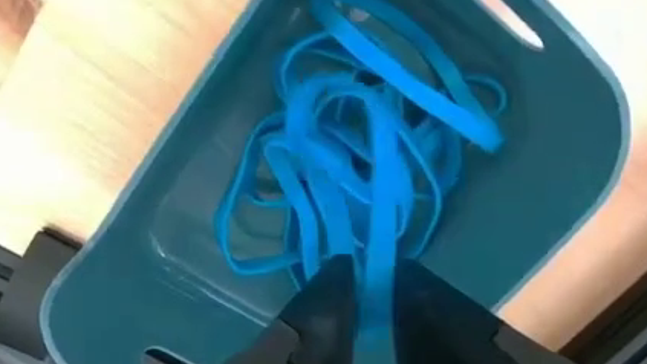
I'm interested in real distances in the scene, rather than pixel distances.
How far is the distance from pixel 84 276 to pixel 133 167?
4.8 centimetres

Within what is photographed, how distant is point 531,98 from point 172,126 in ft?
0.35

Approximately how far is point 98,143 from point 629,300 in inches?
8.79

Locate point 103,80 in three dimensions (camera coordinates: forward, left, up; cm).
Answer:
(16.9, 7.4, 3.4)

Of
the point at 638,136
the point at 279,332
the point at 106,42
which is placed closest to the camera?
the point at 279,332

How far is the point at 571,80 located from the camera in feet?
0.42

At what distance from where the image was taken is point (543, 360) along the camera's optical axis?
63mm

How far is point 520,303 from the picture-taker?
21.2cm

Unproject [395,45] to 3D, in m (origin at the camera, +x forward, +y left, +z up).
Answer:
(0.164, -0.024, 0.045)

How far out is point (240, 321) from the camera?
0.641 ft

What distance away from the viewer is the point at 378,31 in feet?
0.53

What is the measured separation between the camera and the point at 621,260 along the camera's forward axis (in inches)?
8.11

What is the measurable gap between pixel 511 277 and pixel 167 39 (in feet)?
0.43

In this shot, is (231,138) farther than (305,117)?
Yes

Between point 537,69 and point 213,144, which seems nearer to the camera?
point 537,69

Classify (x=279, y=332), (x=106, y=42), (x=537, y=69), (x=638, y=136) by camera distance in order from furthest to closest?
1. (x=638, y=136)
2. (x=106, y=42)
3. (x=537, y=69)
4. (x=279, y=332)

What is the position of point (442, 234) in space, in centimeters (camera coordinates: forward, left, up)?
(16.9, -4.1, -1.8)

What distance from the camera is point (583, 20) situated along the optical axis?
0.556ft

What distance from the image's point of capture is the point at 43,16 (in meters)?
0.16

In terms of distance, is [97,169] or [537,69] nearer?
[537,69]

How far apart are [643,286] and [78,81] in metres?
0.24

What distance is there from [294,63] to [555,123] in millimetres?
81

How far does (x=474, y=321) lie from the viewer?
0.07 meters
